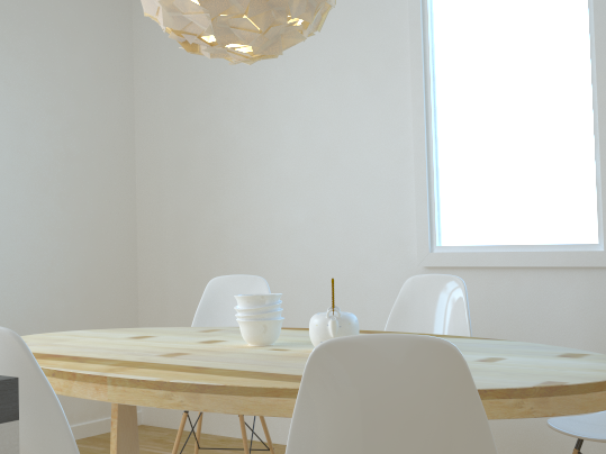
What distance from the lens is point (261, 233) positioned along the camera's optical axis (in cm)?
516

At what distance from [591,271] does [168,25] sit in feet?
7.06

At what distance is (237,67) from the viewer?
5.24m

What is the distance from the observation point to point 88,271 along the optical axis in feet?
17.8

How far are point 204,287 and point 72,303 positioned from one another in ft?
2.32

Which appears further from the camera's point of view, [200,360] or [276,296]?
[276,296]

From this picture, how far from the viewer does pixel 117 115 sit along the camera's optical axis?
5.61 metres

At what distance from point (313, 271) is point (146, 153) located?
4.40ft

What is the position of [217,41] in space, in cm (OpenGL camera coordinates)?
(-25, 54, -284)

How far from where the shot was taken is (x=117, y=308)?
5585mm

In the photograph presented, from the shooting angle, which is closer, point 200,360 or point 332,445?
point 332,445

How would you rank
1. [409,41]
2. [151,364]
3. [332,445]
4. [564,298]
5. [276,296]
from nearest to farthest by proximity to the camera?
[332,445], [151,364], [276,296], [564,298], [409,41]

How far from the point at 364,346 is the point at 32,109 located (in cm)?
383

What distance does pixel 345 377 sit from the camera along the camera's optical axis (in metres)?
1.73

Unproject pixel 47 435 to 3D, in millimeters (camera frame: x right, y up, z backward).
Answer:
(-531, -433, -2081)

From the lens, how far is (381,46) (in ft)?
15.4

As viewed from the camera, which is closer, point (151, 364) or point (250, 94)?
point (151, 364)

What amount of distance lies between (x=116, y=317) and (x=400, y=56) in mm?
2203

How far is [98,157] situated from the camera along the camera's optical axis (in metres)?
5.49

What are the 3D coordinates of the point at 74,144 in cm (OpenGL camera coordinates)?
(-124, 45, -536)

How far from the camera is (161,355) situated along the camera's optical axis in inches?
115

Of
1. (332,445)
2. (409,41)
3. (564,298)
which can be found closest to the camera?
(332,445)

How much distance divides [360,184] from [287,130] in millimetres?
527
